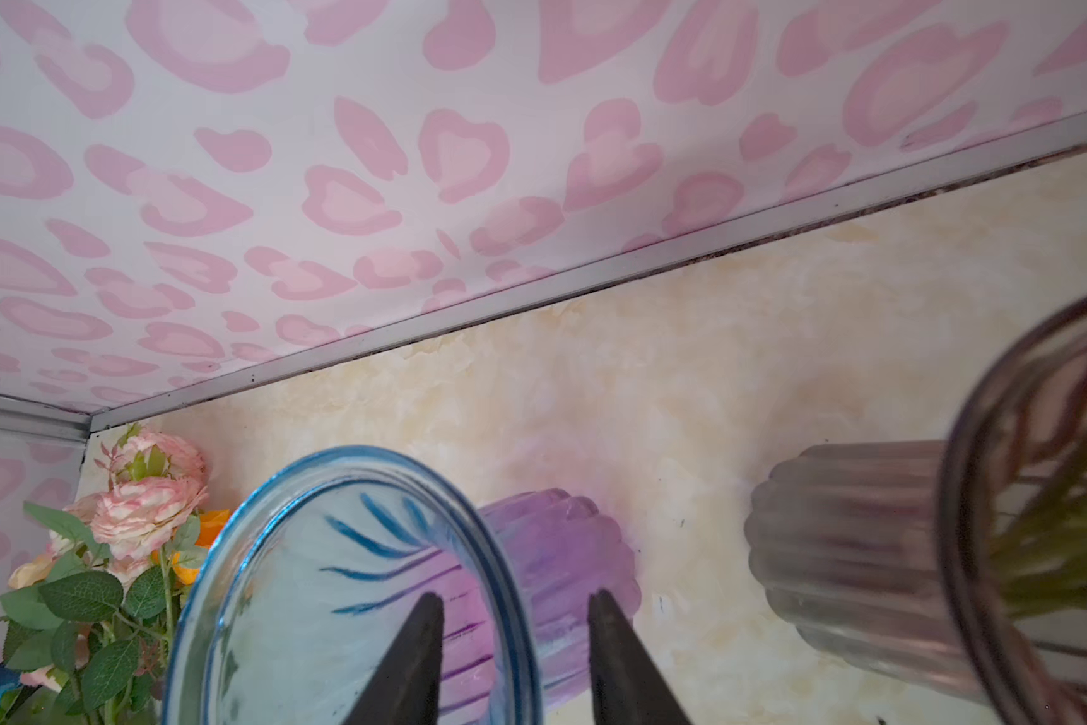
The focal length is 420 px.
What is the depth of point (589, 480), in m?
0.300
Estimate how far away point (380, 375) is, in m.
0.395
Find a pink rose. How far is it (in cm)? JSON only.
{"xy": [147, 507], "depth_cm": 32.2}
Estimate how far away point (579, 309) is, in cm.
34.3
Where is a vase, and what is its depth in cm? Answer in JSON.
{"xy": [875, 613], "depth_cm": 14.4}
